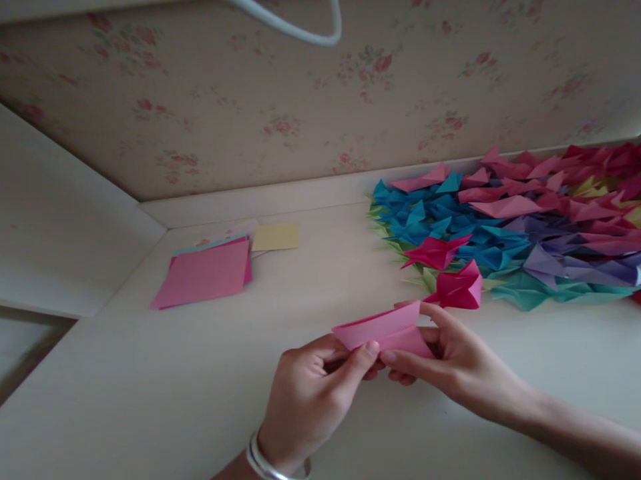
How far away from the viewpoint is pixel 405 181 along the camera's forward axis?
1.353 ft

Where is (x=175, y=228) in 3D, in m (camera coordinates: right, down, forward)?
(-0.383, -0.042, 0.628)

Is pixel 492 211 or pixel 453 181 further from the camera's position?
pixel 453 181

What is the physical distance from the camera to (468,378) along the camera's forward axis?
0.148m

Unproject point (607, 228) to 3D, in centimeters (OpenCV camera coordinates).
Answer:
(41.9, -2.3, 23.9)

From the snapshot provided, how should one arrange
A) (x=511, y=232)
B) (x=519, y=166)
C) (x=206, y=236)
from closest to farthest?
(x=511, y=232) → (x=519, y=166) → (x=206, y=236)

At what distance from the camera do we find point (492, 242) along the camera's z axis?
0.922ft

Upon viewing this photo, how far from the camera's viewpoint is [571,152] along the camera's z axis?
0.357 m

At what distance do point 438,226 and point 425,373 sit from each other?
25.3 cm

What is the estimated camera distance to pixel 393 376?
0.621ft

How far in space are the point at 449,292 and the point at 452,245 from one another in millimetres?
87

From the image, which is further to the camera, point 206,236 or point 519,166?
point 206,236

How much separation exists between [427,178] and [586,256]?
0.978ft

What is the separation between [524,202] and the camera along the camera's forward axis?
0.280 meters

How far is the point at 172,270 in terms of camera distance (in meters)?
0.459

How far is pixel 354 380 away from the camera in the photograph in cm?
17.3

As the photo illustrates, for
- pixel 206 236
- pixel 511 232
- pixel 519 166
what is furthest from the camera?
pixel 206 236

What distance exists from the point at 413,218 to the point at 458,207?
0.315 feet

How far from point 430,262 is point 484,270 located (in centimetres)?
8.1

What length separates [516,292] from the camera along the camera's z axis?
242 millimetres

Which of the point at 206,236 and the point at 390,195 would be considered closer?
the point at 390,195

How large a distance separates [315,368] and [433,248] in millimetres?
241

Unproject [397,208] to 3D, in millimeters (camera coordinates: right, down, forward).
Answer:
(157, -84, 397)
